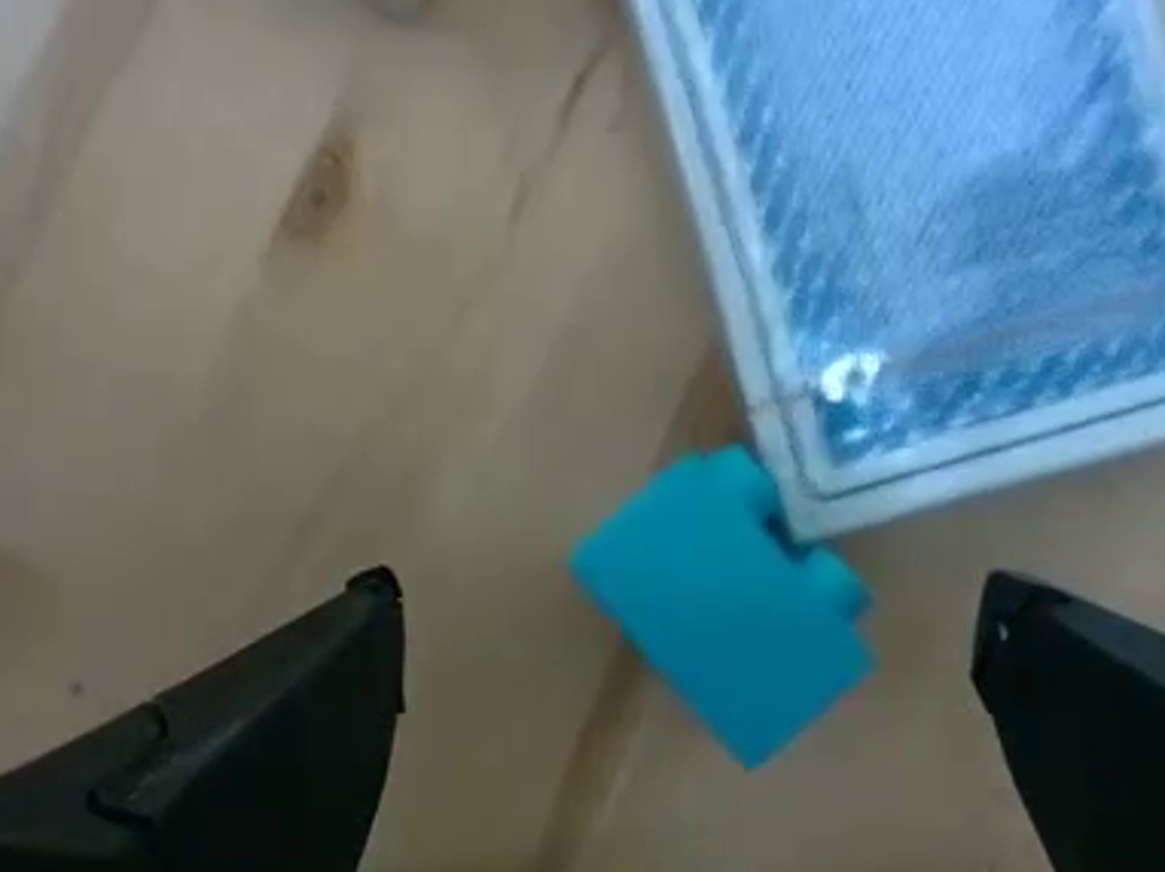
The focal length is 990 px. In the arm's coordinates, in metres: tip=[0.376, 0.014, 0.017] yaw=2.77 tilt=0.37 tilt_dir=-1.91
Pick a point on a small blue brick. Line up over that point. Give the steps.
Small blue brick: pixel (736, 605)
Spot straight below the gripper: (698, 614)
Error right in the picture: about 0.004 m
Error up in the picture: about 0.001 m
Picture right, in the arm's axes = (cos(yaw), sin(yaw)) = (cos(2.77), sin(2.77)) = (-0.932, 0.363)
Picture up, in the arm's axes = (-sin(yaw), cos(yaw)) = (-0.363, -0.932)
Move = error right * picture right + error up * picture up = 0.004 * (-0.932, 0.363) + 0.001 * (-0.363, -0.932) = (-0.004, 0.001) m
Goal = tip + move = (0.376, 0.014) + (-0.004, 0.001) = (0.372, 0.015) m
Length of the move = sqrt((-0.004)^2 + 0.001^2) = 0.004 m
Lined up to begin with (within 0.02 m)? 0.004 < 0.02, so yes
